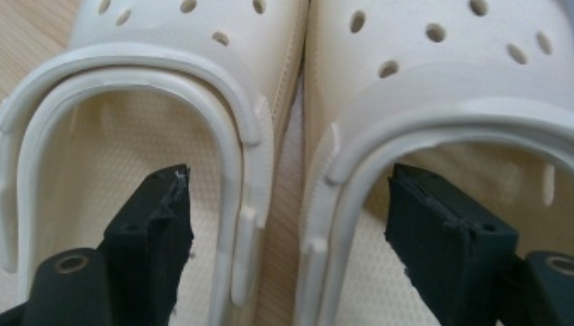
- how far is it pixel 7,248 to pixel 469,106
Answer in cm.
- The 3D distance between pixel 7,248 and pixel 469,106 comes to 14.4 cm.
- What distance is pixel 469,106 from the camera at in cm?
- Looking through the camera, pixel 469,106 is about 8.2 cm away.
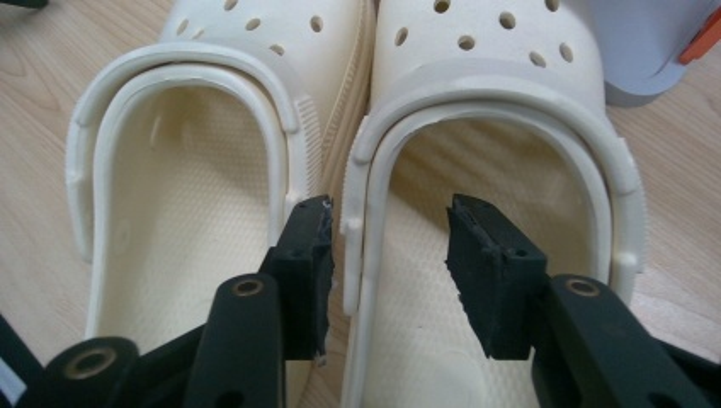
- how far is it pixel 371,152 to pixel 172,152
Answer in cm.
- The 3D distance between pixel 371,152 and pixel 172,152 comes to 12.5 cm.
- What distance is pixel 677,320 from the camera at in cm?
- Looking through the camera, pixel 677,320 is about 17.1 cm away.
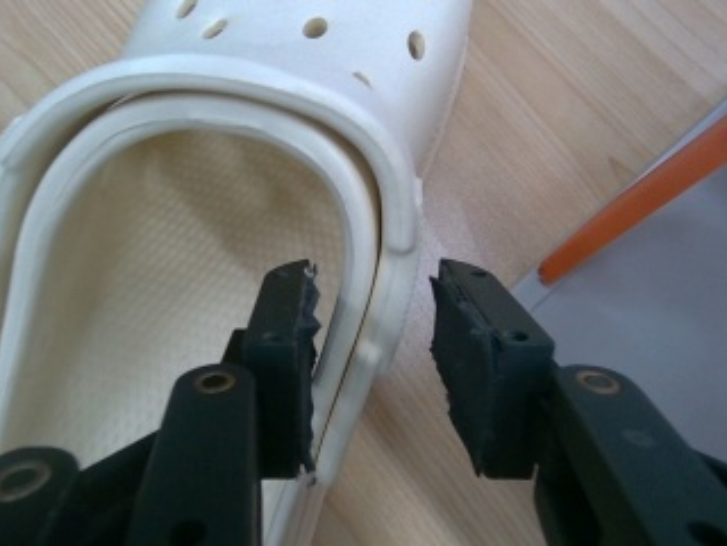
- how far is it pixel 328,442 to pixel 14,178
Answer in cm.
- The 3D distance between pixel 328,442 and pixel 14,178 comes to 7.6 cm.
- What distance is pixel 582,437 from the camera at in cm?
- Looking through the camera, pixel 582,437 is about 6.5 cm away.
